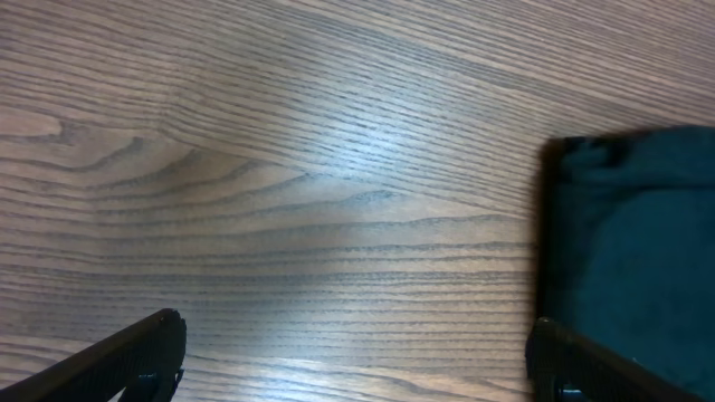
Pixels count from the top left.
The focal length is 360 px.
The dark fabric seen at column 627, row 284 sits 24.8 centimeters from the gripper's fingertips.
